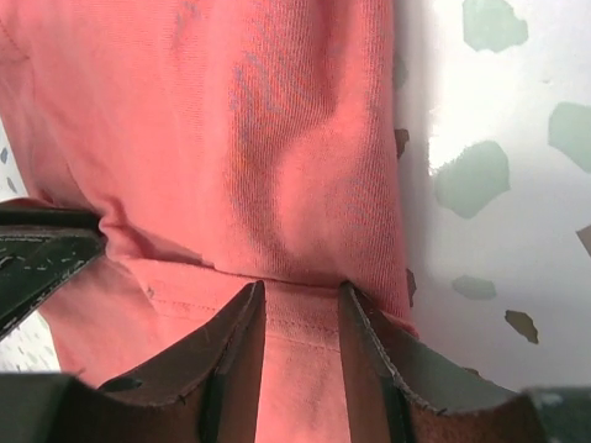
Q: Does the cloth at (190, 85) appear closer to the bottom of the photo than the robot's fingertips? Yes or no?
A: No.
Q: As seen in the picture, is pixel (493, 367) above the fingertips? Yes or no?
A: No.
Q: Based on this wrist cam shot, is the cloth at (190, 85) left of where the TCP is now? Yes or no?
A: Yes.
